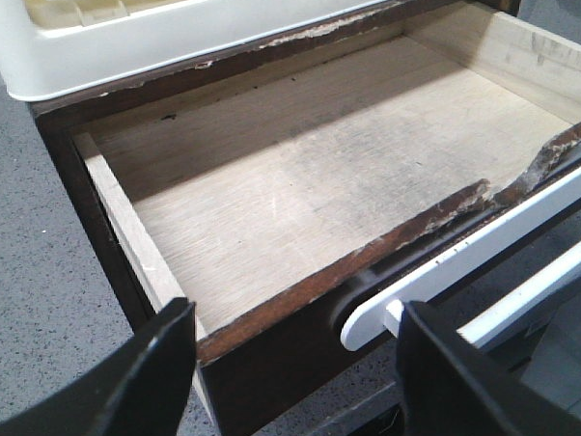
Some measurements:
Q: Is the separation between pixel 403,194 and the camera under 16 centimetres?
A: no
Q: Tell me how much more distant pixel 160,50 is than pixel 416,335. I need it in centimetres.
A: About 13.5 centimetres.
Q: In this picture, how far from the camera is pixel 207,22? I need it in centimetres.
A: 24.0 centimetres.
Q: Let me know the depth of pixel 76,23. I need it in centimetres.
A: I'd say 21.4 centimetres.
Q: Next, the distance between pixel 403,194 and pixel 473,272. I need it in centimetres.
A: About 8.0 centimetres, straight-line.
